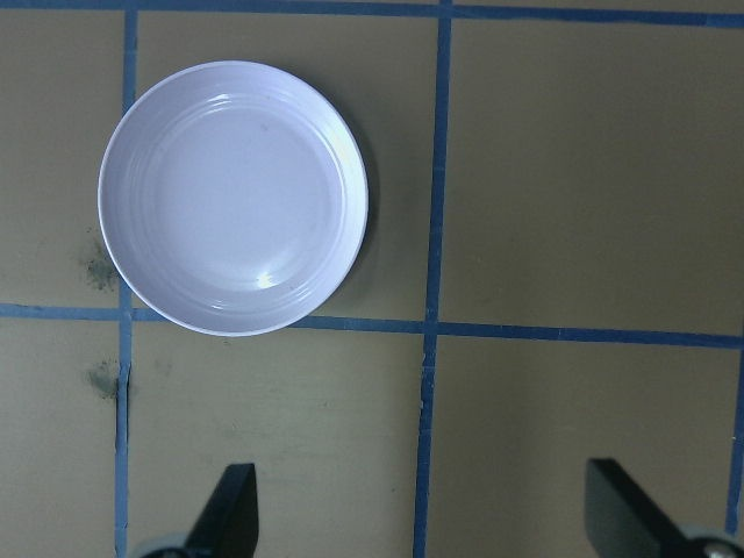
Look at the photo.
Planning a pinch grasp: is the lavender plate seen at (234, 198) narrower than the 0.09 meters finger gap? No
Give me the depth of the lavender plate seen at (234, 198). About 41.5 centimeters.
